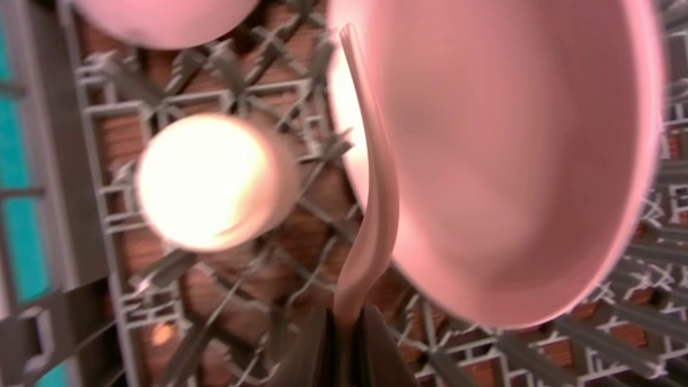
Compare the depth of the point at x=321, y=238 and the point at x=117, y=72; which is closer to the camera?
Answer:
The point at x=117, y=72
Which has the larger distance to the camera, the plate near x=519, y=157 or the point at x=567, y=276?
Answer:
The plate near x=519, y=157
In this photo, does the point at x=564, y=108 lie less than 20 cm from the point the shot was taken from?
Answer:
Yes
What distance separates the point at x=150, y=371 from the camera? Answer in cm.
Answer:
25.7 cm
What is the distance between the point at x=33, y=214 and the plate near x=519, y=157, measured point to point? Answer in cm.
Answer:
23.4 cm
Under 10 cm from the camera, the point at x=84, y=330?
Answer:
No
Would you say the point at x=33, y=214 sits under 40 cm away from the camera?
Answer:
Yes
